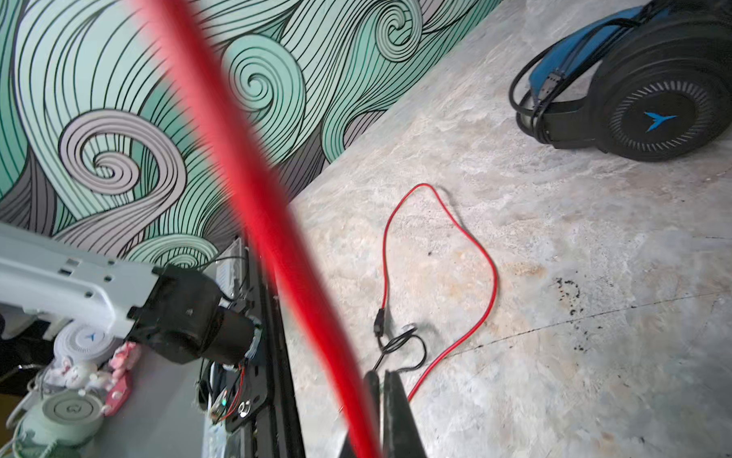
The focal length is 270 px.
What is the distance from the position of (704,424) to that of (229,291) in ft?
1.949

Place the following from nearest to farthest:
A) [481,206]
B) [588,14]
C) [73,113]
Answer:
[481,206], [588,14], [73,113]

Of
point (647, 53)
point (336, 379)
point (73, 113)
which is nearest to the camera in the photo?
point (336, 379)

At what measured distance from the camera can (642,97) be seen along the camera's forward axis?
0.196 m

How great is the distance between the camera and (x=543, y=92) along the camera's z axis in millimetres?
266

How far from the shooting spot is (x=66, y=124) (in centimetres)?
47.1

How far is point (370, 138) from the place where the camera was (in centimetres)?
55.8

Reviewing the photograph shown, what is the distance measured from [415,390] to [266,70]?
55.2cm

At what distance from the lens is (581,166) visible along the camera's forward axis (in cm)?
27.1

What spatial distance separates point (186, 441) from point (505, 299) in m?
0.447

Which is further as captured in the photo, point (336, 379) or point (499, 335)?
point (499, 335)

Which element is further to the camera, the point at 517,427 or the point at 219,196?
the point at 219,196

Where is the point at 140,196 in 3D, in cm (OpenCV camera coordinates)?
(-43.7, -5.9, 55.9)

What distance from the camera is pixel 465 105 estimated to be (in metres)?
0.436

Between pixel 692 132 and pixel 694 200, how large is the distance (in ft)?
0.166

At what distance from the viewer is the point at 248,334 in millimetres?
387

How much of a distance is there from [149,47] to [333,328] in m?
0.596

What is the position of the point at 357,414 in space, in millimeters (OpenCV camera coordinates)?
(-2, 42, 67)

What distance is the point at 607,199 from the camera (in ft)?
0.788

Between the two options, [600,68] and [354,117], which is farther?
[354,117]

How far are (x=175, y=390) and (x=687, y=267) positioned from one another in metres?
0.649

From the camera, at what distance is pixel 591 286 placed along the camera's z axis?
0.700 feet

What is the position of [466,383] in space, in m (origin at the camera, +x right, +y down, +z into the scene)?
(0.086, 0.123, 0.229)
